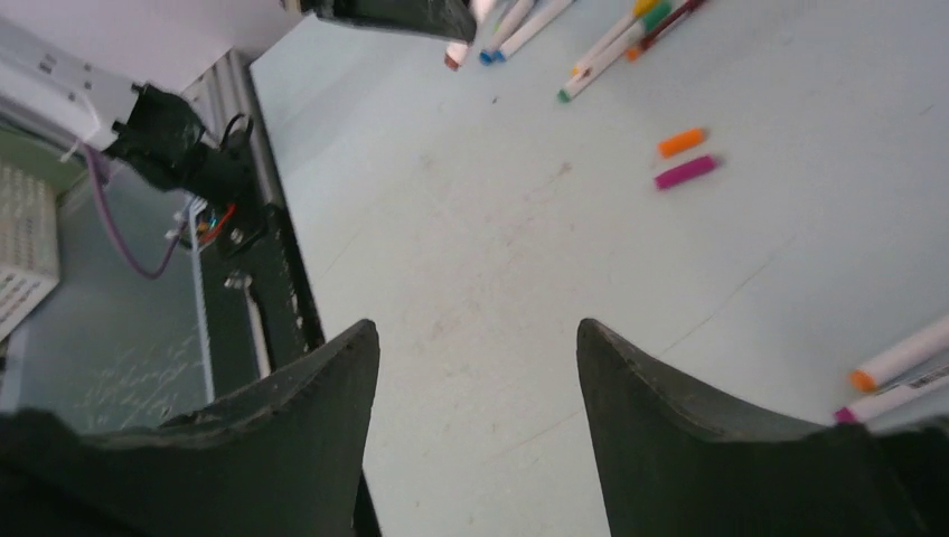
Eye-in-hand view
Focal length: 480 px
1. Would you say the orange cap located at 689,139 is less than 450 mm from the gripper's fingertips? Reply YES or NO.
YES.
